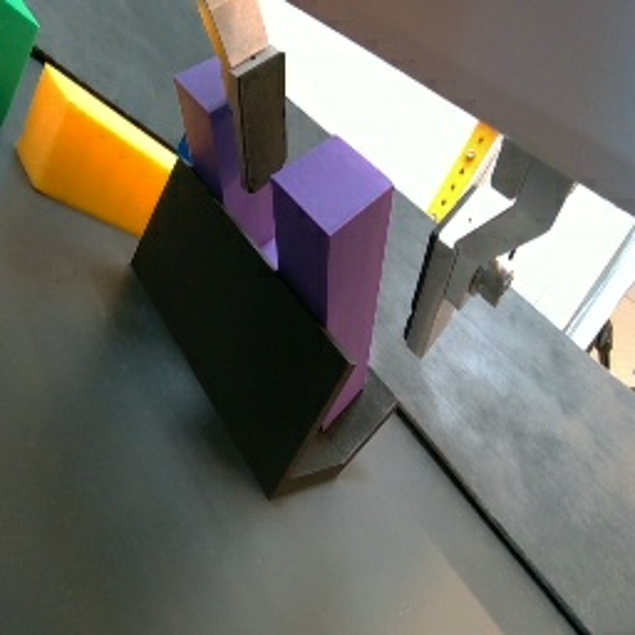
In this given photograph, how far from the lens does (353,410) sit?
0.202 meters

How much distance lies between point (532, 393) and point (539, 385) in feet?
0.039

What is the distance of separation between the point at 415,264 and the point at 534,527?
231 millimetres

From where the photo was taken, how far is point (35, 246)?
0.496ft

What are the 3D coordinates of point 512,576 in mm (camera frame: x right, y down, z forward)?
(139, 133, 265)

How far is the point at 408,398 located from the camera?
36.1 cm

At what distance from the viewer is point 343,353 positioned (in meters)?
0.134

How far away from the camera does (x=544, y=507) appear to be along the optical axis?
0.315 m

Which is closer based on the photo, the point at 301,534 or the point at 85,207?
the point at 301,534

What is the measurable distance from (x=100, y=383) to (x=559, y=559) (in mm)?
334

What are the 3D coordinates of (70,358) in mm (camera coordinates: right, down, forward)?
(-76, 9, 123)

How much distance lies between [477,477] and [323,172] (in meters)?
0.274

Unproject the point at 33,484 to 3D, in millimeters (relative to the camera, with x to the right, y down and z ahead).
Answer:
(-62, 28, 87)

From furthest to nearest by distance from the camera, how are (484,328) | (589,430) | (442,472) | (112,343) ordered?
(484,328)
(589,430)
(442,472)
(112,343)

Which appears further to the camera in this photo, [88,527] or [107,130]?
[107,130]

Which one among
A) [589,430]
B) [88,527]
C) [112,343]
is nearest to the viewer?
[88,527]

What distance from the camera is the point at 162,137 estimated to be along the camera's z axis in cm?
47.3

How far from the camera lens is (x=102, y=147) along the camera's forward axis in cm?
19.3

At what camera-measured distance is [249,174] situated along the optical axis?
0.157 metres

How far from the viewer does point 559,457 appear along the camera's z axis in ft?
1.103

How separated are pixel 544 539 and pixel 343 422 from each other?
21.6 cm

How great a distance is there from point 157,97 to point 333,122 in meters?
0.302
